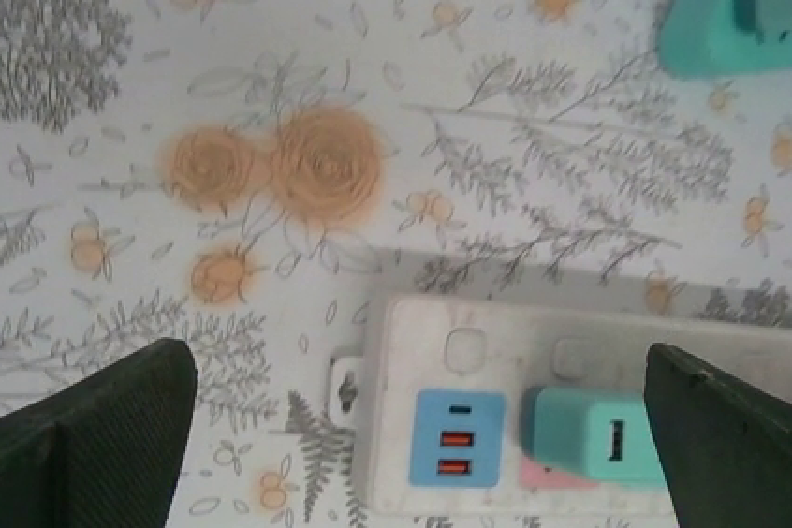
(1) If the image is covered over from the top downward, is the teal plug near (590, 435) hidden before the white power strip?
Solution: No
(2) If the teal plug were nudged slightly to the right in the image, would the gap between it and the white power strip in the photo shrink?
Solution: No
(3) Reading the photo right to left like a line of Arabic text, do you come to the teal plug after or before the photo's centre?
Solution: Before
